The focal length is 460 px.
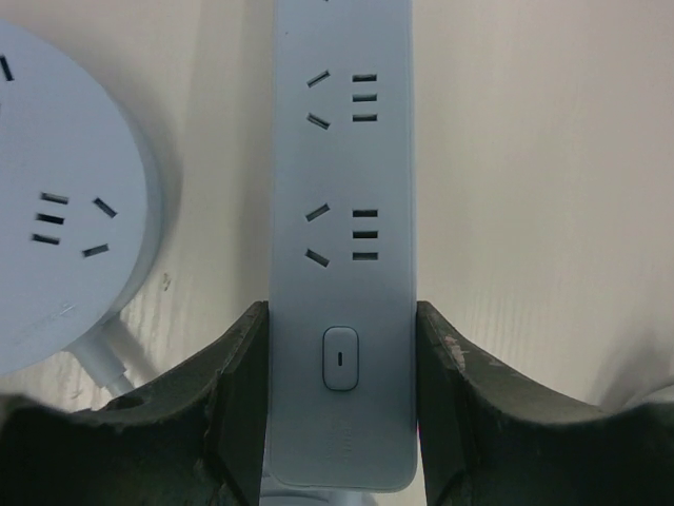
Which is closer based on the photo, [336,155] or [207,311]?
[336,155]

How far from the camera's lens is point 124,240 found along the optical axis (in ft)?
0.47

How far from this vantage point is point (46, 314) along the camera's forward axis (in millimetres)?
141

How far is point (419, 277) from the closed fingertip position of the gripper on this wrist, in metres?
0.06

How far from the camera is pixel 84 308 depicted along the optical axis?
143 millimetres

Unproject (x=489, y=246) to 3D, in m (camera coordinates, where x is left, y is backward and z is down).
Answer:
(-0.068, -0.201, -0.003)

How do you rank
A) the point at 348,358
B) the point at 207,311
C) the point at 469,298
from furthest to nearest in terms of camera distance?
the point at 469,298 > the point at 207,311 > the point at 348,358

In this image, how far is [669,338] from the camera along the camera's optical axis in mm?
225

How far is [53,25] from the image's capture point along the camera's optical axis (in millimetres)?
161

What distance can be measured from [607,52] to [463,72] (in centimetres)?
7.6

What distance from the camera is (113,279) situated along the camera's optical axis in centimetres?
14.5

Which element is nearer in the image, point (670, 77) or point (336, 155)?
point (336, 155)

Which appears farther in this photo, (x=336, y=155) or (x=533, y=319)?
(x=533, y=319)

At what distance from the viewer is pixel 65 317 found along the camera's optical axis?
0.14 metres

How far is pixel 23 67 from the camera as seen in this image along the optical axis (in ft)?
0.45

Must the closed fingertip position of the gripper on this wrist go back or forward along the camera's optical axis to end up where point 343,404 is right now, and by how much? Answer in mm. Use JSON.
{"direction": "back", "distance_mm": 21}

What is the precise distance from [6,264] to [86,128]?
4.7 cm

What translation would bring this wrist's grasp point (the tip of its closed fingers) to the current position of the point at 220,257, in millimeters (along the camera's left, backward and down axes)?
(47, -28, -17)

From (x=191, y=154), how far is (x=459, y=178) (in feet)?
0.36

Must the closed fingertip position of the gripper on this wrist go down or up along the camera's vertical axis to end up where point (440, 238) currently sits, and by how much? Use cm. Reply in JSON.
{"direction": "up", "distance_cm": 2.5}

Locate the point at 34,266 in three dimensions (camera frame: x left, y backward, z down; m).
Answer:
(0.092, -0.140, 0.004)

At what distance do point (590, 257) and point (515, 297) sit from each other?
1.74 inches

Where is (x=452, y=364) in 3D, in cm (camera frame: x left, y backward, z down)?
(-2.4, -9.2, 2.3)

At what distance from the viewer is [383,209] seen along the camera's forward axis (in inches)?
5.10

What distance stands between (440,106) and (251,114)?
8.0cm

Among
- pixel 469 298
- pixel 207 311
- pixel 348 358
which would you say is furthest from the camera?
pixel 469 298
